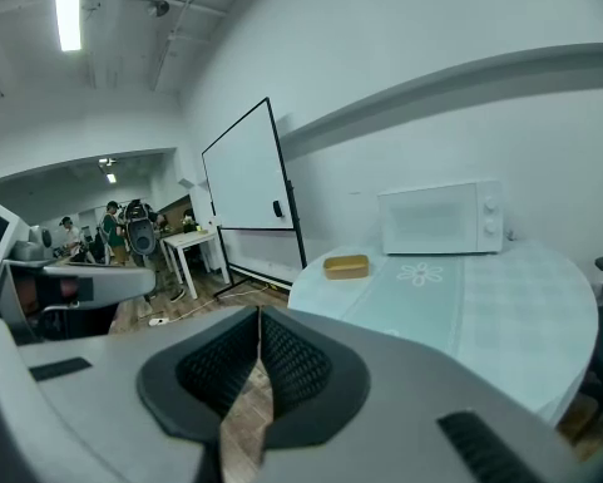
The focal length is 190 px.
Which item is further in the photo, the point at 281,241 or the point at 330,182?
the point at 281,241

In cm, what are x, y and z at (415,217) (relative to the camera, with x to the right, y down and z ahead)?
(42.0, -7.8, 66.2)

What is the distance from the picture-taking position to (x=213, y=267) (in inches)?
114.88

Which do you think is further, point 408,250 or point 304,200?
point 304,200

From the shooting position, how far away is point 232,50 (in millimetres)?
1152

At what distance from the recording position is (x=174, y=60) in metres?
1.381

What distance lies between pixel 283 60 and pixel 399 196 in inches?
46.44

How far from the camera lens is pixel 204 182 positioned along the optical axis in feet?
7.640

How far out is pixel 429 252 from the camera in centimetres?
67.4

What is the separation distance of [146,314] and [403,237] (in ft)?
8.912

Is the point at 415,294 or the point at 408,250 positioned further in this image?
the point at 408,250

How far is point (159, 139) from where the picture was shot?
2.014 metres

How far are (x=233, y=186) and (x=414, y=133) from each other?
54.93 inches

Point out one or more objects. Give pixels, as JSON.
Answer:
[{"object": "container", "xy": [347, 267]}]

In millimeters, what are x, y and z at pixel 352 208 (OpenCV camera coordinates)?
(344, -210, 1248)

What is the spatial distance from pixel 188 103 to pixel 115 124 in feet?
3.628

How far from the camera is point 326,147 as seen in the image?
1.198 meters

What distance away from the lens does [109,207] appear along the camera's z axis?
222.2cm
